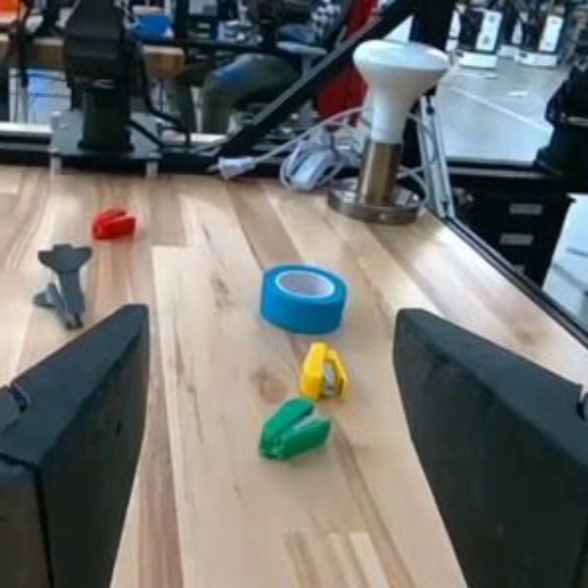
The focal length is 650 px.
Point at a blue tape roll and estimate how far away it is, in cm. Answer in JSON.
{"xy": [302, 291], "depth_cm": 47.5}
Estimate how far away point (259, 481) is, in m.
0.319
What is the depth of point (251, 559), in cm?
27.7
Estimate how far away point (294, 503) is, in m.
0.309
